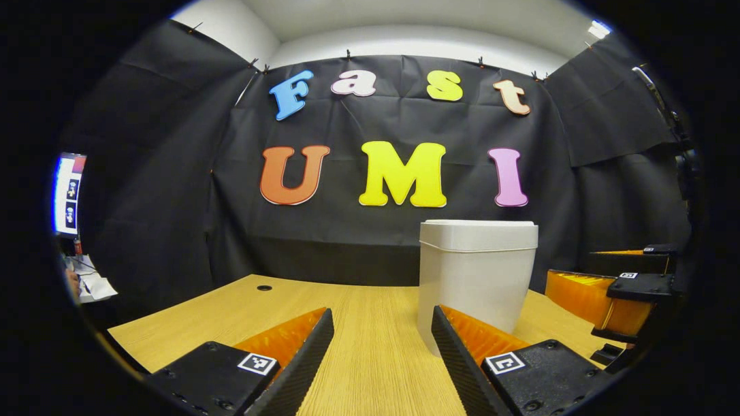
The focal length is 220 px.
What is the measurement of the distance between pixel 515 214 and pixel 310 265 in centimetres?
82.4

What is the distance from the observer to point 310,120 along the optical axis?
0.868 metres

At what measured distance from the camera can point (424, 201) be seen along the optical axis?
0.792 metres

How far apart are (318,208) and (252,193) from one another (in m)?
0.305

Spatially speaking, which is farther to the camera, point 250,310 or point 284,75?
point 284,75

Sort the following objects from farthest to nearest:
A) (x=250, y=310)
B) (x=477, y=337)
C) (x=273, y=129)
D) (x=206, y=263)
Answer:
(x=273, y=129), (x=206, y=263), (x=250, y=310), (x=477, y=337)

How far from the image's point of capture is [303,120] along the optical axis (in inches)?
34.18

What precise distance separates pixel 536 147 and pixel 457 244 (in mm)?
867

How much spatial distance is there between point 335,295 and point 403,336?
11.25 inches

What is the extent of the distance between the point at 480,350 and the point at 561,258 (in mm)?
957

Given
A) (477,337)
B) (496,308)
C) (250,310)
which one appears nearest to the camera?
(477,337)

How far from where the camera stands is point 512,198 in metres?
0.729

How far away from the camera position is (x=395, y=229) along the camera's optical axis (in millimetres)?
775

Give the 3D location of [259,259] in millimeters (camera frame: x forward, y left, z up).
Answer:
(782, 452, -229)

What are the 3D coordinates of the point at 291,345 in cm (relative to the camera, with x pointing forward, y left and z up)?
(8.8, 4.3, -8.1)

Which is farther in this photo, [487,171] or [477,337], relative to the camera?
[487,171]

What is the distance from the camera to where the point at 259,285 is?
597mm

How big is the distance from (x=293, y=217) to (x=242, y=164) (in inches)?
14.37

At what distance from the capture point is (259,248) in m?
0.785

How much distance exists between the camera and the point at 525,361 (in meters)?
0.051

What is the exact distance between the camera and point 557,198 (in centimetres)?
68.0

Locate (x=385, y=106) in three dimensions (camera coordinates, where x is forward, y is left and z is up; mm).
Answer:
(865, -61, 510)

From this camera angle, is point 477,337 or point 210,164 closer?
point 477,337
